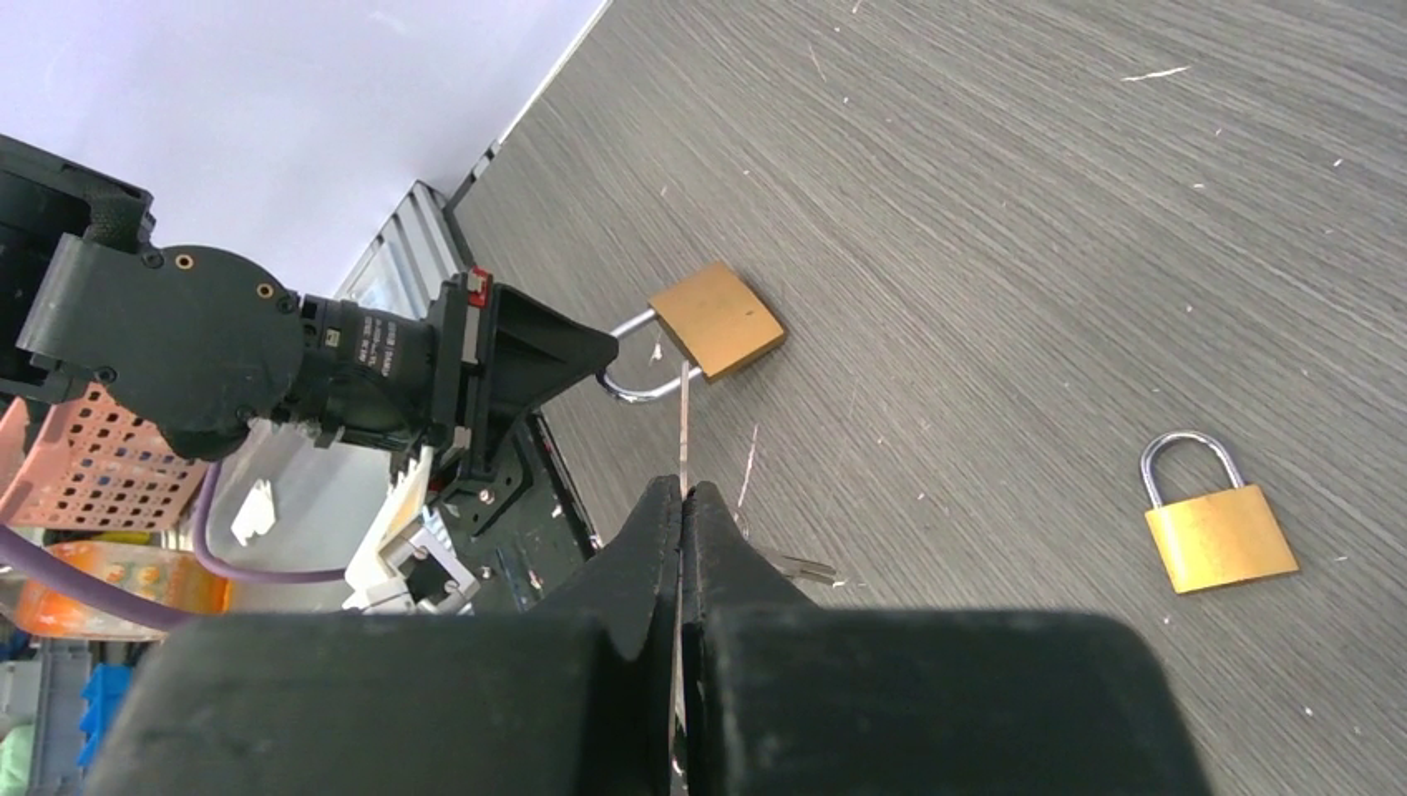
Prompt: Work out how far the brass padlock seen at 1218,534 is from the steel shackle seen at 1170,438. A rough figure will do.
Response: Roughly 4 cm in a straight line.

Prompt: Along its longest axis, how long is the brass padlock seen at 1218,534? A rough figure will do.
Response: I'd put the brass padlock seen at 1218,534 at 6 cm.

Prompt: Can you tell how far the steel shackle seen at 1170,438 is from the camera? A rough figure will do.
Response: Around 27 cm.

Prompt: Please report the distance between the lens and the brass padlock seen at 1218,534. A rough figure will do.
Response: Roughly 25 cm from the viewpoint.

